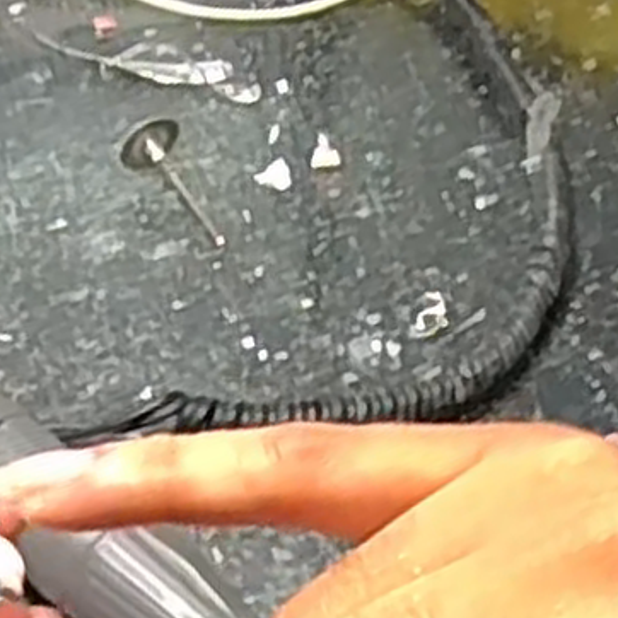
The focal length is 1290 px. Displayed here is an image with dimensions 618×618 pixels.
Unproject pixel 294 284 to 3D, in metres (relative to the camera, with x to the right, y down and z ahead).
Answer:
(-0.004, -0.007, 0.377)

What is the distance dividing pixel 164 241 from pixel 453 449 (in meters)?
0.209

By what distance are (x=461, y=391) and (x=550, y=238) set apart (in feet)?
0.205

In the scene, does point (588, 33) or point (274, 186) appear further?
point (588, 33)

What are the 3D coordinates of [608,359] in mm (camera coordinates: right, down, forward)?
(83, 14, 350)

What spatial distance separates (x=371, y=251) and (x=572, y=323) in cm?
6.5

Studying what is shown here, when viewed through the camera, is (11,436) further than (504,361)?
No

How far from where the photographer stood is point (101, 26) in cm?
48.3

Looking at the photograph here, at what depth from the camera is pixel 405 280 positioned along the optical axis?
1.233 ft

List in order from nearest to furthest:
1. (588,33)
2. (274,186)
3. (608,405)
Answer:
(608,405) → (274,186) → (588,33)

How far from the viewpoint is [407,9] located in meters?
0.493

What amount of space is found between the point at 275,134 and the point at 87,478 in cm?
25.0

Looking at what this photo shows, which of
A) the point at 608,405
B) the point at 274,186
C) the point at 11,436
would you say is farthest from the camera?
the point at 274,186

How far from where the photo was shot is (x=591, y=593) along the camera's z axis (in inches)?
6.31

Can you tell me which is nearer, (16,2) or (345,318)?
(345,318)

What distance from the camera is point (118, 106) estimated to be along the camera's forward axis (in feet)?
1.463

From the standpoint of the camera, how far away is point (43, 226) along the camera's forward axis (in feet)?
1.316

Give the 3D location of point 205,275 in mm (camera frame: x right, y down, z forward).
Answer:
(-30, -10, 381)

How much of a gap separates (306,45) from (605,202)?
0.437 ft

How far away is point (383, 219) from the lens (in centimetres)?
39.8

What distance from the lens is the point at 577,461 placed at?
0.596 feet

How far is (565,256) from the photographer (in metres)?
0.364
